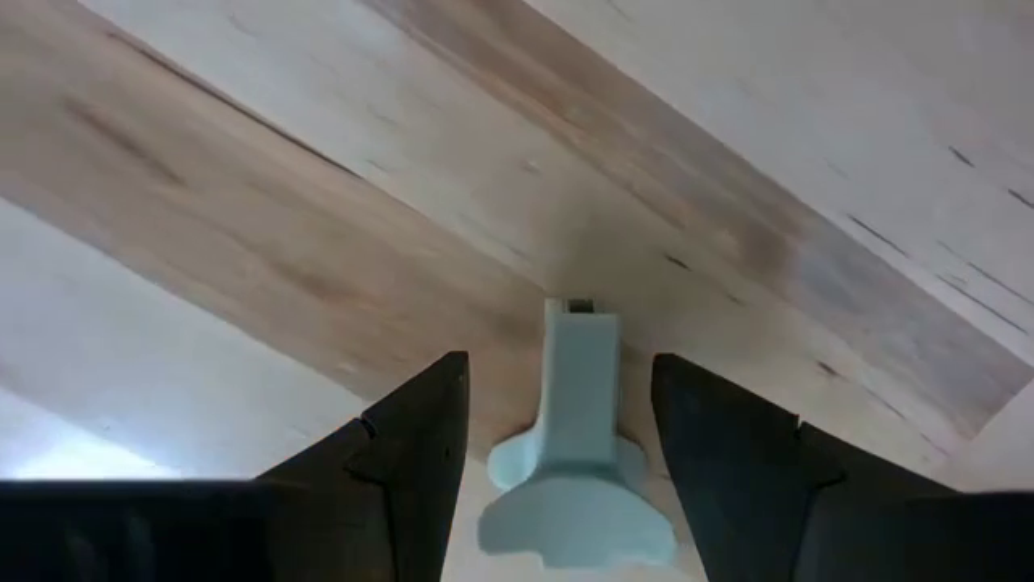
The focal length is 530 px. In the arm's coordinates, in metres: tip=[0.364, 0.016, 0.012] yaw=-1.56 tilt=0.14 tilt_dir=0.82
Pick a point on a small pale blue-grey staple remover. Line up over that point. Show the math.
Small pale blue-grey staple remover: pixel (563, 435)
Going straight down, the gripper lands at: (569, 387)
Gap right in the picture ≈ -0.001 m
Gap up in the picture ≈ -0.005 m
Picture right, in the arm's axes = (cos(yaw), sin(yaw)) = (cos(-1.56), sin(-1.56)) = (0.011, -1.000)
Picture up, in the arm's axes = (-sin(yaw), cos(yaw)) = (1.000, 0.011)
Move = gap right · picture right + gap up · picture up = -0.001 · (0.011, -1.000) + (-0.005) · (1.000, 0.011) = (-0.005, 0.001) m
New position = tip + move = (0.364, 0.016) + (-0.005, 0.001) = (0.359, 0.017) m
Length of the move = √((-0.005)² + 0.001²) = 0.005 m
Lined up before moving (within 0.02 m)? 0.005 < 0.02, so yes
